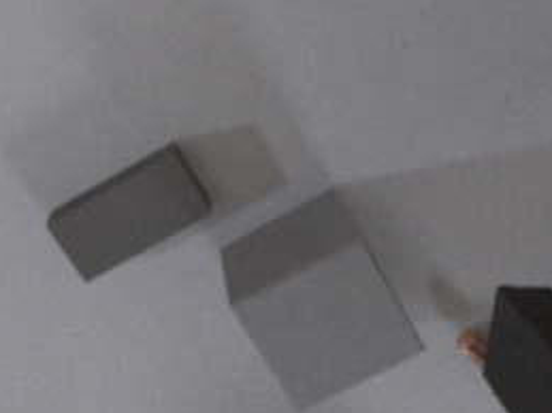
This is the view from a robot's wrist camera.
Depth to the block at column 316, row 301, please.
Approximately 0.219 m
Find the depth of point column 440, row 258.
Approximately 0.263 m
distance camera point column 278, row 13
Approximately 0.229 m
Distance of point column 278, row 11 from the lens?
Approximately 0.229 m
how far away is point column 295, row 67 from the block at column 316, row 301
Approximately 0.065 m
Could you estimate how far point column 77, row 222 is from the camera?
Approximately 0.231 m
